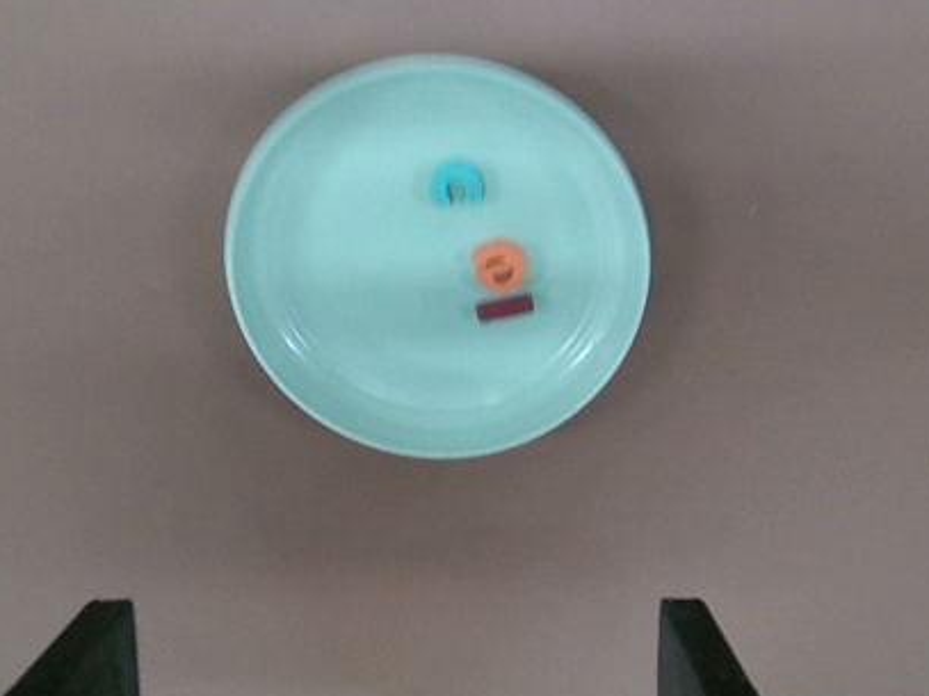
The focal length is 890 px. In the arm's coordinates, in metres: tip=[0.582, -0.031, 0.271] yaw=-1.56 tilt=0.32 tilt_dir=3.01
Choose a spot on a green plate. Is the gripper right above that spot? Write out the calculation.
Green plate: pixel (412, 160)
Spot straight below the gripper: (460, 183)
Error right in the picture ≈ -0.023 m
Error up in the picture ≈ 0.011 m
Picture right, in the arm's axes = (cos(yaw), sin(yaw)) = (cos(-1.56), sin(-1.56)) = (0.011, -1.000)
Picture up, in the arm's axes = (-sin(yaw), cos(yaw)) = (1.000, 0.011)
Move = error right * picture right + error up * picture up = -0.023 * (0.011, -1.000) + 0.011 * (1.000, 0.011) = (0.011, 0.023) m
Target = tip + move = (0.582, -0.031) + (0.011, 0.023) = (0.593, -0.008) m
Distance to move = sqrt(0.011^2 + 0.023^2) = 0.025 m
Lined up (within 0.02 m)? 0.025 >= 0.02, so no
